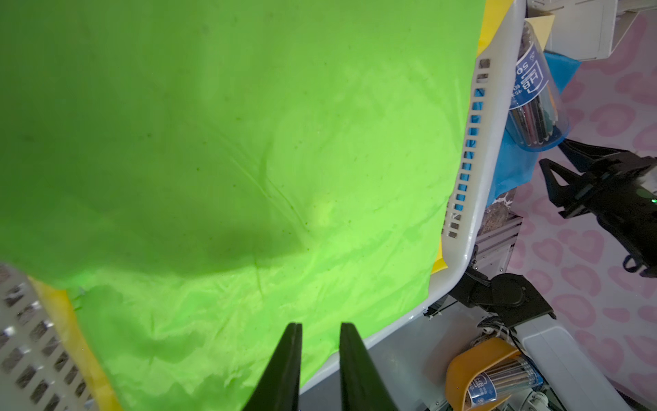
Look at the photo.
In the gripper's own coordinates, how far up or down is the folded green raincoat at (248, 142) from its approach axis?
A. down 6.8 centimetres B. up 6.8 centimetres
B. up 6.8 centimetres
Does the end effector need a leftward or rightward shift to align with the folded green raincoat at (248, 142)?
A. right B. left
B. left
What's the along-axis gap between the gripper tips and the folded green raincoat at (248, 142)?
A. 4.3 centimetres B. 2.4 centimetres
B. 2.4 centimetres
